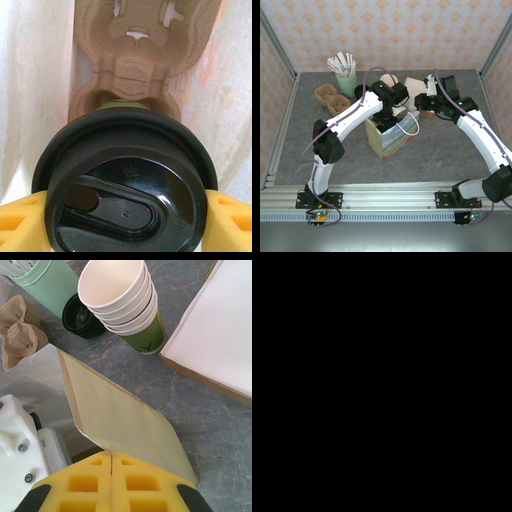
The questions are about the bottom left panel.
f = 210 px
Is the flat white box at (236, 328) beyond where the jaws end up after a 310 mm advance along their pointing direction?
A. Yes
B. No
B

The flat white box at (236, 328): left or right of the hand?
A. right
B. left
A

